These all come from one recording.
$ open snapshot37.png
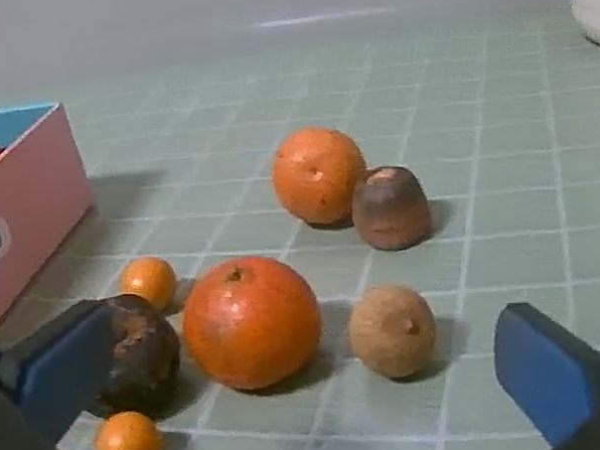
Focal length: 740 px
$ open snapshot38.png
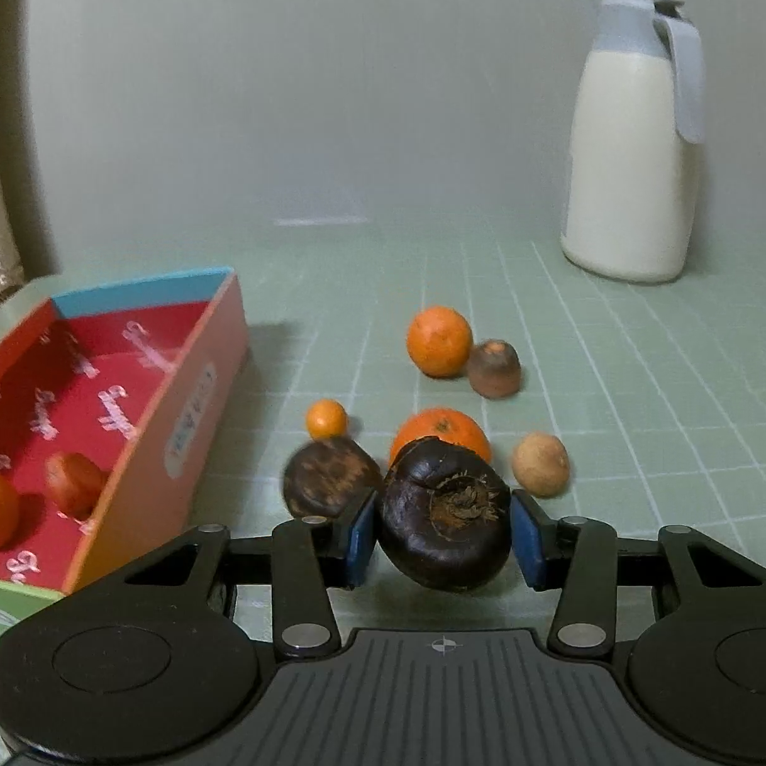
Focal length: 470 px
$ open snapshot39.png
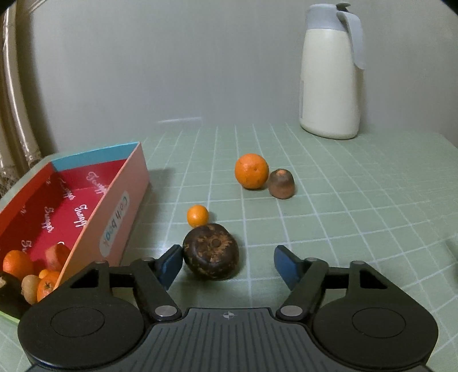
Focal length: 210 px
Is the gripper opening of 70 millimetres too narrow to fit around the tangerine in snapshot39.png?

no

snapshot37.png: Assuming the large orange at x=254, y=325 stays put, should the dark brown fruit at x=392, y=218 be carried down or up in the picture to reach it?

down

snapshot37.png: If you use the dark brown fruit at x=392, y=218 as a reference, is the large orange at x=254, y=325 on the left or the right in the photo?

left

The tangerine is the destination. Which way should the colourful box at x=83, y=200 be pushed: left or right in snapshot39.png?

right

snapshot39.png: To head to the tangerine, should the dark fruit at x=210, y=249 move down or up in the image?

up

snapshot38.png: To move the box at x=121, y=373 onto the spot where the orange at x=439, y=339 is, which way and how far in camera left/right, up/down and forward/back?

right by 227 millimetres, up by 17 millimetres and back by 15 millimetres

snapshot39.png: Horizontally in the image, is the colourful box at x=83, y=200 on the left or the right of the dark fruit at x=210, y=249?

left

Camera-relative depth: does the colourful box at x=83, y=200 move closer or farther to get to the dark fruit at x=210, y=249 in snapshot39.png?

closer

